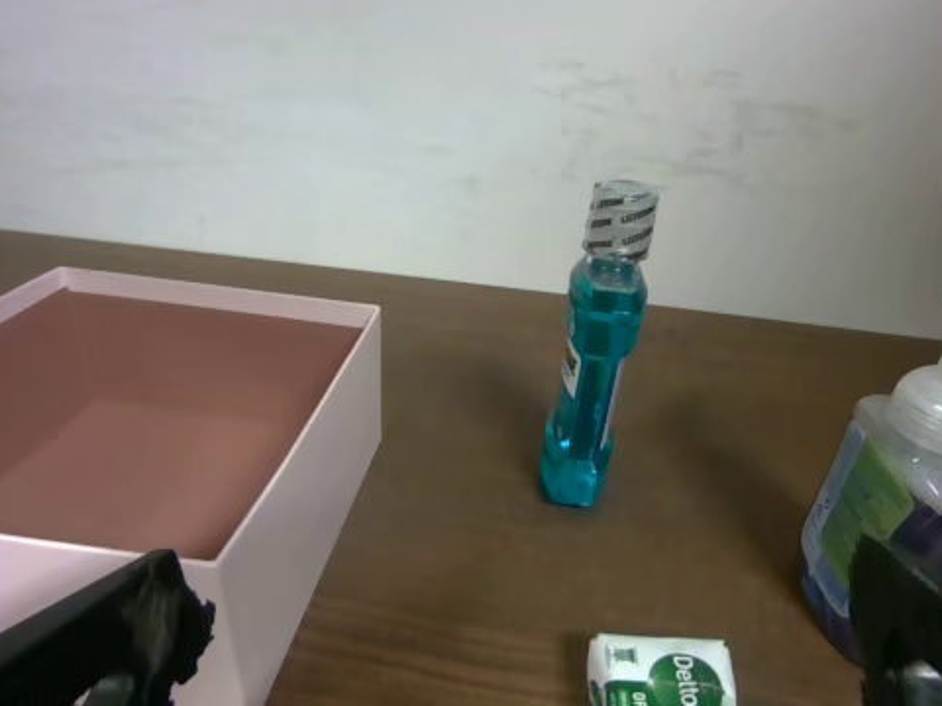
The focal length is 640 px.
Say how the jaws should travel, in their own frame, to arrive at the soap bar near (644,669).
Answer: right 5.7 cm, down 13.9 cm, forward 9.7 cm
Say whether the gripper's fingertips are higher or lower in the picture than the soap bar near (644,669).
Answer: higher
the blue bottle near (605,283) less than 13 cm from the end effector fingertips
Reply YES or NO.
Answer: NO
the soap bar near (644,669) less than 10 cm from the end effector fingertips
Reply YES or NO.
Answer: NO
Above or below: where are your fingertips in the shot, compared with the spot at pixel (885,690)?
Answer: above
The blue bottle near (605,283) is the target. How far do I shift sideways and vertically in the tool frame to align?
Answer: right 5.1 cm, down 2.4 cm
